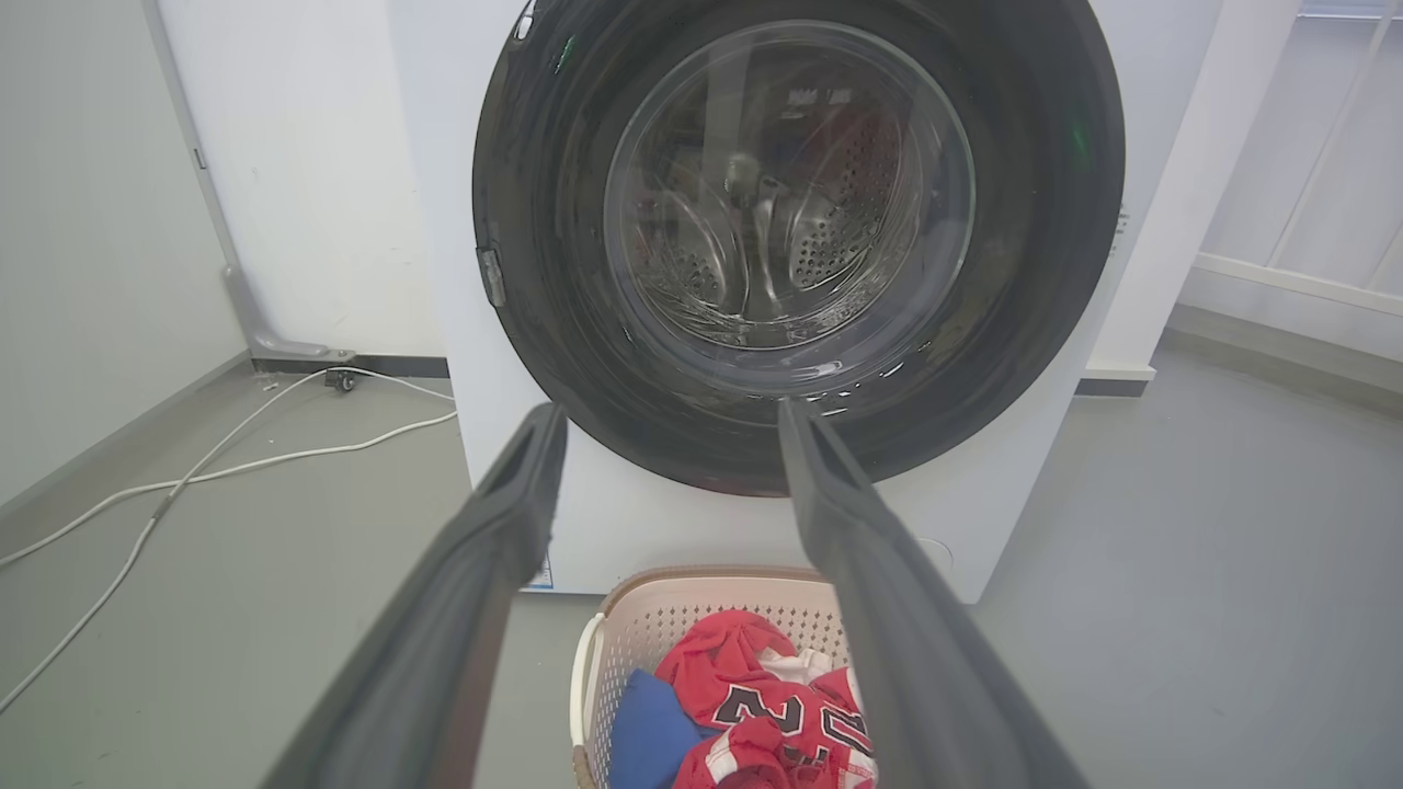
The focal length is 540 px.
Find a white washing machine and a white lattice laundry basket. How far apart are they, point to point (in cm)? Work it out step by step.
White washing machine: pixel (772, 201), depth ≈ 47.5 cm
White lattice laundry basket: pixel (660, 601), depth ≈ 55.9 cm
Difference across the image ≈ 40.3 cm
Depth difference = 55.9 - 47.5 = 8.4 cm
Straight-line distance = √(difference across the image² + depth difference²) = √(40.3² + 8.4²) = 41.2 cm
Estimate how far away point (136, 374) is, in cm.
88.5
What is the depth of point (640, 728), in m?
0.501
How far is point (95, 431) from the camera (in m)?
0.823
